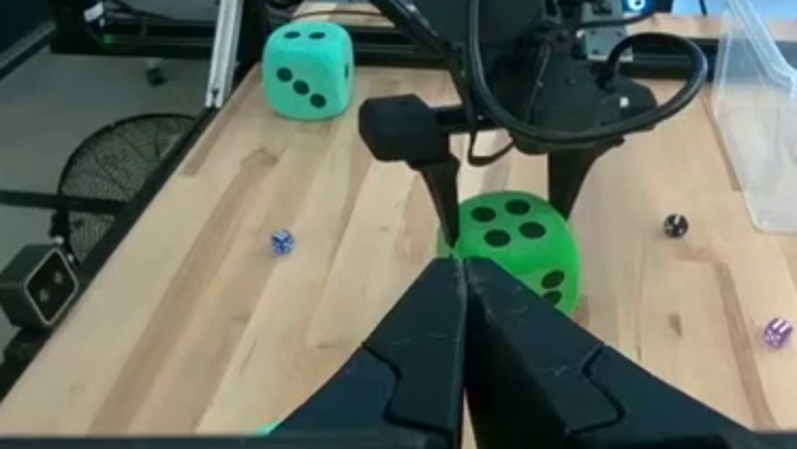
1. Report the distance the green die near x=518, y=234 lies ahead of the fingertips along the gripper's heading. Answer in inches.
Approximately 12.3 inches.
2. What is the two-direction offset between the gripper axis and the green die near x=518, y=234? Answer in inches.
2.4 inches right / 5.5 inches down.
